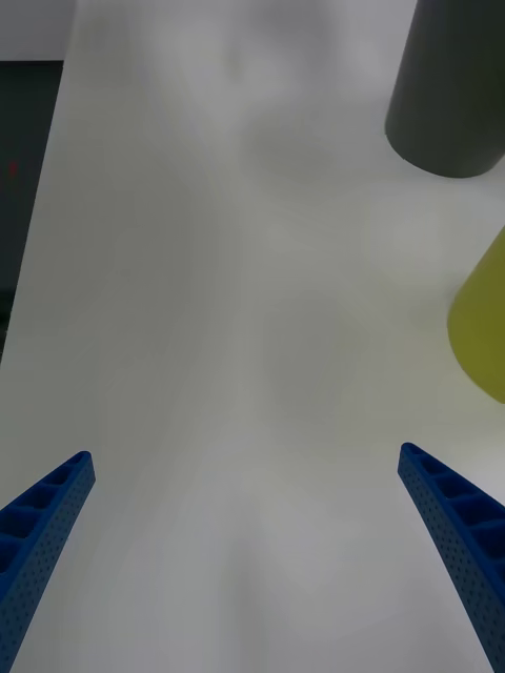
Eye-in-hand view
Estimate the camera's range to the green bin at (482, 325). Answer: 36.8 centimetres.
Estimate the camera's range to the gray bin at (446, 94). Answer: 44.8 centimetres.
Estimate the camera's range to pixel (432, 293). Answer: 45.3 centimetres.
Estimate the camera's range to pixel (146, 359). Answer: 39.1 centimetres.
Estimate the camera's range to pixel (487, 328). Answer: 36.2 centimetres.
